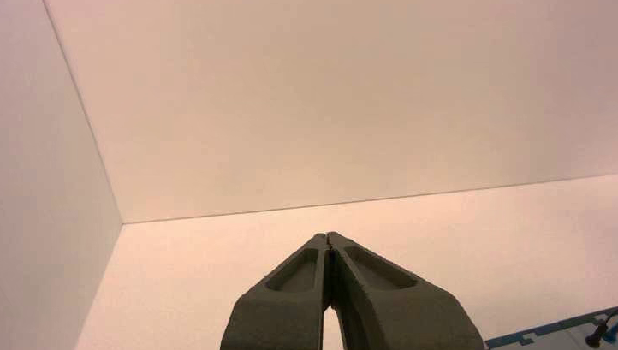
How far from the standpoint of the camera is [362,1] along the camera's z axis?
1.810 feet

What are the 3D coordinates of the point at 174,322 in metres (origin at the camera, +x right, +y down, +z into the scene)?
(-0.196, 0.215, 0.529)

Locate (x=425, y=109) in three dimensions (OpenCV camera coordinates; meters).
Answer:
(0.207, -0.117, 0.665)

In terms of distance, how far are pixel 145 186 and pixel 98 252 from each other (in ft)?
0.450

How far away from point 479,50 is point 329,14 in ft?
0.863

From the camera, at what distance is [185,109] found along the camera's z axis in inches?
23.49

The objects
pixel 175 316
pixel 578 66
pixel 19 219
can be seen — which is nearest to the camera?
pixel 19 219

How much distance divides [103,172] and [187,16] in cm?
30.1

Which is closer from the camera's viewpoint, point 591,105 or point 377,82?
point 377,82

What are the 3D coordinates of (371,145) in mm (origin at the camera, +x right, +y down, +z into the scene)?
(116, -53, 689)

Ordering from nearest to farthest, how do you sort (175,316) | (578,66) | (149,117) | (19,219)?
(19,219), (175,316), (149,117), (578,66)

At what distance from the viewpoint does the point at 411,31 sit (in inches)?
23.09

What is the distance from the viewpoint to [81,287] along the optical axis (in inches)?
20.81

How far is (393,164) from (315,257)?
0.632 m

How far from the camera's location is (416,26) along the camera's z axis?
0.585m

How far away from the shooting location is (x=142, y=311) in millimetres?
543

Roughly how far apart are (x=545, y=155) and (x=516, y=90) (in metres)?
0.185

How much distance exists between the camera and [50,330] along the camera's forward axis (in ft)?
1.473

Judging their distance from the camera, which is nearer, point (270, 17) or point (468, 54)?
point (270, 17)

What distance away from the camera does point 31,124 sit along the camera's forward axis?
1.454ft

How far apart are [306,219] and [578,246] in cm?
48.4

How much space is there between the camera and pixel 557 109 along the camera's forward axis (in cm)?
71.1

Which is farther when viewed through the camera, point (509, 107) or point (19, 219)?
point (509, 107)
